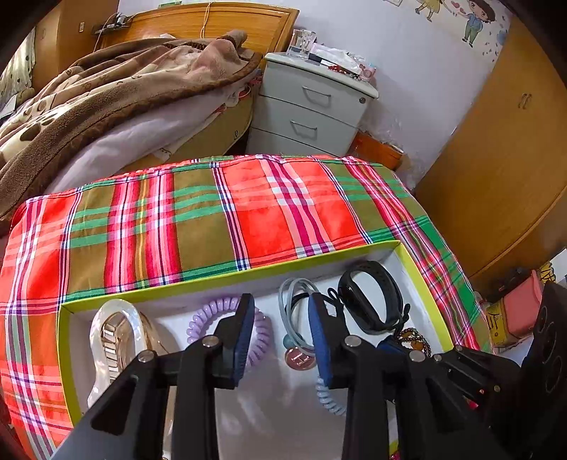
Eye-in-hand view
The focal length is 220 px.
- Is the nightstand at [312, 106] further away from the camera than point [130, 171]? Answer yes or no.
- Yes
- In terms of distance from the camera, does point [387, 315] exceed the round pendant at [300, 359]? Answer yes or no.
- Yes
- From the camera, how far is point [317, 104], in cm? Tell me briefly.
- The camera is separated from point [317, 104] by 63.6 cm.
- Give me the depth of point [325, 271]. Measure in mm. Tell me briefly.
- Point [325, 271] has a depth from the camera of 166 mm.
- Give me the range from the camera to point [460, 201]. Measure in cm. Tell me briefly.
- Point [460, 201] is at a depth of 74.6 cm.
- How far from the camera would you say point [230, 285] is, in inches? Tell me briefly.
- The depth of point [230, 285] is 5.2 in.
